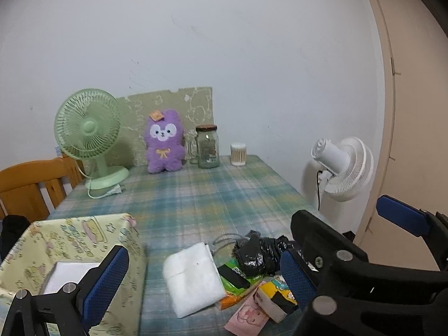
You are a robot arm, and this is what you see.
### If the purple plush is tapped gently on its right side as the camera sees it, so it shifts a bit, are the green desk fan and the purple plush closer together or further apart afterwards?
closer together

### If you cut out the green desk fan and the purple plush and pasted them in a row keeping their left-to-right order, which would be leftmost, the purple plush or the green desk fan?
the green desk fan

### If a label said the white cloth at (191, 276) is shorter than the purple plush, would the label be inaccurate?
no

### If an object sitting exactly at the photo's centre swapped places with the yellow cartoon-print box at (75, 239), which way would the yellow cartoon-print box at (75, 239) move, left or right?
right

